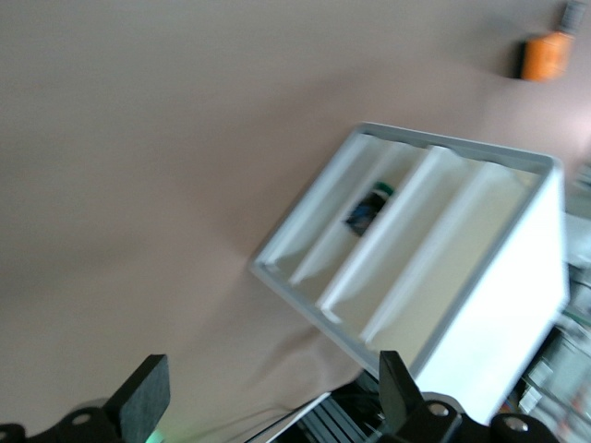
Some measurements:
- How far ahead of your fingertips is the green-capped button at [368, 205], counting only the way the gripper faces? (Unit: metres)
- About 0.329 metres.
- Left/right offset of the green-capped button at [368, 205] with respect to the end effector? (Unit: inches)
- 4.1 inches to the right.
